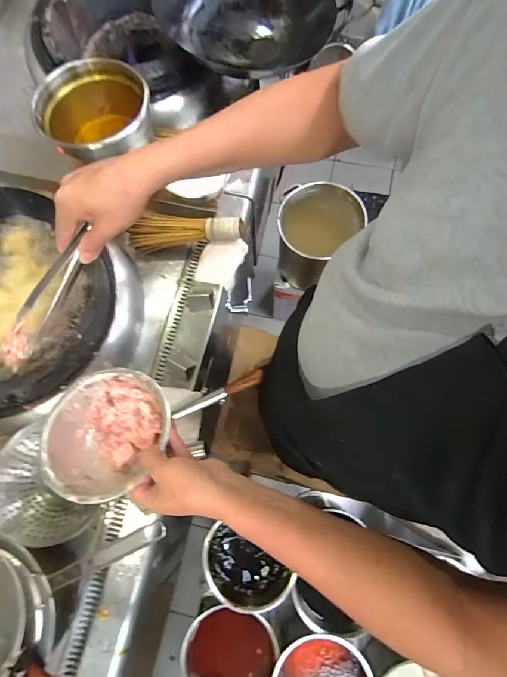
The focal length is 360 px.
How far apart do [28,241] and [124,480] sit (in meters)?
0.537

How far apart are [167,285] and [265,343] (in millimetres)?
709

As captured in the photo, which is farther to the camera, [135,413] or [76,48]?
[76,48]

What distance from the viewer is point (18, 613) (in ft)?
1.834

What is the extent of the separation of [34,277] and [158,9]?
0.718 m

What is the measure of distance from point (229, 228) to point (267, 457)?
0.971m

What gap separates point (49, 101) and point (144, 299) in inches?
17.36

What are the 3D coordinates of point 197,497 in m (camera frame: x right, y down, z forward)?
(-0.059, 0.166, 0.376)

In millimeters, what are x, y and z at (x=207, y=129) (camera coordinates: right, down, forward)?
(-47, -215, 369)

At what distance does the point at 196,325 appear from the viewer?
2.576 feet

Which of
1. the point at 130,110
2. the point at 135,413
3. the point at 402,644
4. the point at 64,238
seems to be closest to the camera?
the point at 402,644

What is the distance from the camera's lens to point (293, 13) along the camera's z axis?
0.858 metres

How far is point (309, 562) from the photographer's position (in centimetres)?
34.1

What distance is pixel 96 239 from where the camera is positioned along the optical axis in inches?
15.73

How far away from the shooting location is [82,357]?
0.729 metres

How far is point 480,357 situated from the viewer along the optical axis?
19.1 cm

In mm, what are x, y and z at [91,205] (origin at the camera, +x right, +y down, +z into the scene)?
(-166, -137, 368)

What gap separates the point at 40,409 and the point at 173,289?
40.0 cm

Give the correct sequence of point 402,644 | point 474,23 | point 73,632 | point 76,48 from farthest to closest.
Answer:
point 76,48 > point 73,632 > point 402,644 > point 474,23

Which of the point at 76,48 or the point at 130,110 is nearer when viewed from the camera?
the point at 130,110

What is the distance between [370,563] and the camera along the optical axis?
0.334 m

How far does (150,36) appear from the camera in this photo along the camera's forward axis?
110.4cm

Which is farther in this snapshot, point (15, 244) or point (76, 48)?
point (76, 48)
